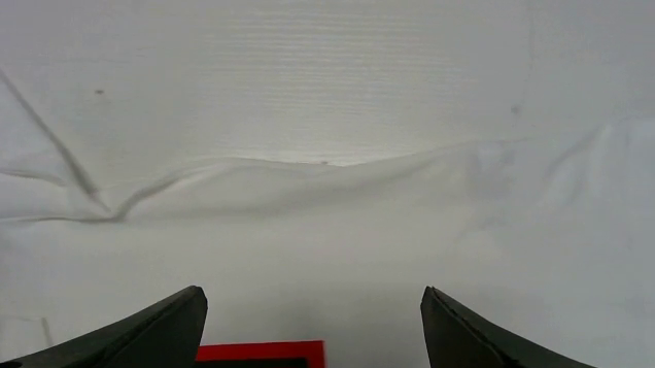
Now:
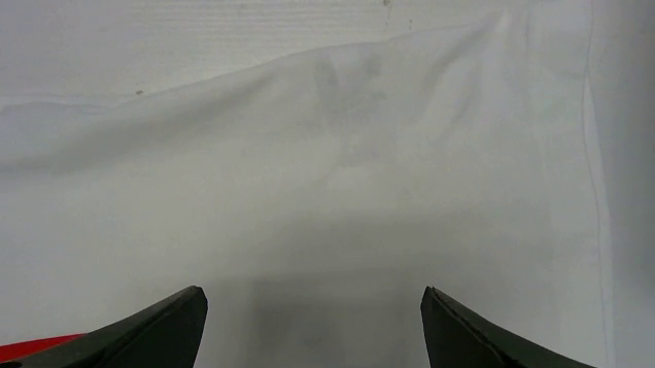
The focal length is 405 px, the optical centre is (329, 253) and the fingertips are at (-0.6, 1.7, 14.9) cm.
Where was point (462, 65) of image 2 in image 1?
[575, 160]
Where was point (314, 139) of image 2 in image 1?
[458, 207]
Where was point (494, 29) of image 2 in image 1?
[601, 135]
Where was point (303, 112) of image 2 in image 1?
[452, 187]
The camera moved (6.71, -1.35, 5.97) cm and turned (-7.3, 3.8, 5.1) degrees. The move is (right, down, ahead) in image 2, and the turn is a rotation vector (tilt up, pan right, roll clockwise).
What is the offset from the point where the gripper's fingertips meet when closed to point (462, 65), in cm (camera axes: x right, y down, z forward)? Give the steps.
Same point in image 1: (575, 160)
Lens distortion: small
Without the rotation = (575, 160) rotated by (7.3, -3.8, -5.1) degrees = (537, 88)
Disparity in x = 537 − 462 = 75 px
Pixels from centre = 537 − 329 = 208 px
Depth = (focal length × move right − pixels from centre × move ahead) ÷ disparity = (405 × 6.71 − 208 × 5.97) ÷ 75 = (2717.55 − 1241.76) ÷ 75 = 1475.79 ÷ 75 = 19.7 cm
Right of the camera ≈ 6.5 cm
Down from the camera ≈ -9.3 cm
From the fingertips = (right, down, depth) − fingertips = (6.5, -9.3, 19.7) − (-0.6, 1.7, 14.9) = (7.1, -11.0, 4.8) cm
Between the fingers? no
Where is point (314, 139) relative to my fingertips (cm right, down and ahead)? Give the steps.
Same point in image 1: (458, 207)
Lens distortion: small
Without the rotation = (458, 207) rotated by (7.3, -3.8, -5.1) degrees = (425, 145)
Disparity in x = 425 − 314 = 111 px
Pixels from centre = 425 − 329 = 96 px
Depth = (focal length × move right − pixels from centre × move ahead) ÷ disparity = (405 × 6.71 − 96 × 5.97) ÷ 111 = (2717.55 − 573.12) ÷ 111 = 2144.43 ÷ 111 = 19.3 cm
Right of the camera = (x − centre x) × depth ÷ focal length = (314 − 329) × 19.3 ÷ 405 = -0.7 cm
Down from the camera = (y − centre y) × depth ÷ focal length = (139 − 253) × 19.3 ÷ 405 = -5.4 cm
From the fingertips = (right, down, depth) − fingertips = (-0.7, -5.4, 19.3) − (-0.6, 1.7, 14.9) = (-0.1, -7.1, 4.4) cm
Between the fingers? no
